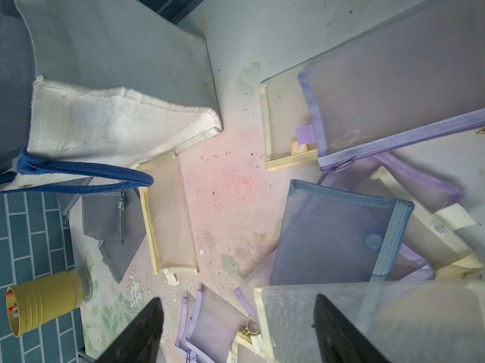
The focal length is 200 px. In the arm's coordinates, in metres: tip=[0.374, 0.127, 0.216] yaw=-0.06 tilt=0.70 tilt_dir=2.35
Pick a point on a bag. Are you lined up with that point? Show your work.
Bag: at (336, 246)
Spot straight below the gripper: (313, 231)
Offset right in the image ≈ 0.025 m
Offset up in the image ≈ -0.014 m
Image right, in the arm's axes = (cos(yaw), sin(yaw)) = (cos(-0.06), sin(-0.06)) = (0.998, -0.060)
Image up, in the arm's axes = (-sin(yaw), cos(yaw)) = (0.060, 0.998)
Move = offset right * image right + offset up * image up = 0.025 * (0.998, -0.060) + (-0.014) * (0.060, 0.998) = (0.024, -0.015) m
New position = tip + move = (0.374, 0.127) + (0.024, -0.015) = (0.398, 0.112) m
Distance to move = sqrt(0.024^2 + (-0.015)^2) = 0.028 m
Lined up (within 0.02 m)? 0.028 >= 0.02, so no
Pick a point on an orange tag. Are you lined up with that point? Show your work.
Orange tag: at (298, 149)
Spot straight below the gripper: (313, 231)
Offset right in the image ≈ -0.025 m
Offset up in the image ≈ 0.097 m
Image right, in the arm's axes = (cos(yaw), sin(yaw)) = (cos(-0.06), sin(-0.06)) = (0.998, -0.060)
Image up, in the arm's axes = (-sin(yaw), cos(yaw)) = (0.060, 0.998)
Move = offset right * image right + offset up * image up = -0.025 * (0.998, -0.060) + 0.097 * (0.060, 0.998) = (-0.019, 0.098) m
New position = tip + move = (0.374, 0.127) + (-0.019, 0.098) = (0.355, 0.225) m
Distance to move = sqrt((-0.019)^2 + 0.098^2) = 0.100 m
Lined up (within 0.02 m)? 0.100 >= 0.02, so no
